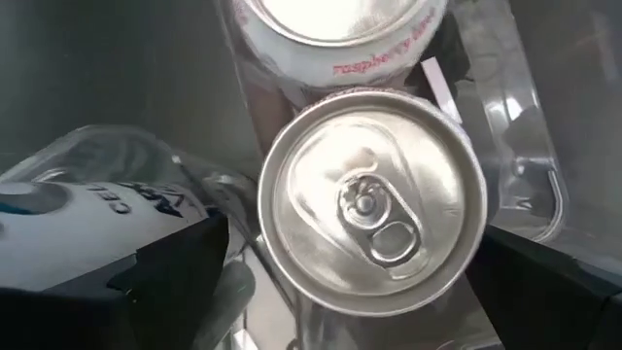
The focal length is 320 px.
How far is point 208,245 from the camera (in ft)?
0.296

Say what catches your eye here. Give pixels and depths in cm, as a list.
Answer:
- white-and-red can (371, 202): 9.1 cm

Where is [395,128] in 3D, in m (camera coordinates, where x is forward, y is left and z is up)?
(0.089, -0.023, 0.014)

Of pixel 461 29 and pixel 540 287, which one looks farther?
pixel 461 29

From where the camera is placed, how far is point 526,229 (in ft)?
0.685

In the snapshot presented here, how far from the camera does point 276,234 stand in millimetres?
93

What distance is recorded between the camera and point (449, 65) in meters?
0.218

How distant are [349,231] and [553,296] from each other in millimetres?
49

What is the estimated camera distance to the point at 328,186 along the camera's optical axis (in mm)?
92

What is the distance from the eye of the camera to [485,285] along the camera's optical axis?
91mm

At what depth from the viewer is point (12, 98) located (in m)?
0.246

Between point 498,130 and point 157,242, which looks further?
point 498,130

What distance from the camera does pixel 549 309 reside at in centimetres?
6.9

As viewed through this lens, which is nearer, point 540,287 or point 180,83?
point 540,287

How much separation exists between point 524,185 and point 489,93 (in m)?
0.067

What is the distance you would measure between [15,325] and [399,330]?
206 mm

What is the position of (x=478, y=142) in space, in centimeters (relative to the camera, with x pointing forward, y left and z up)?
(21.4, -11.2, 2.5)
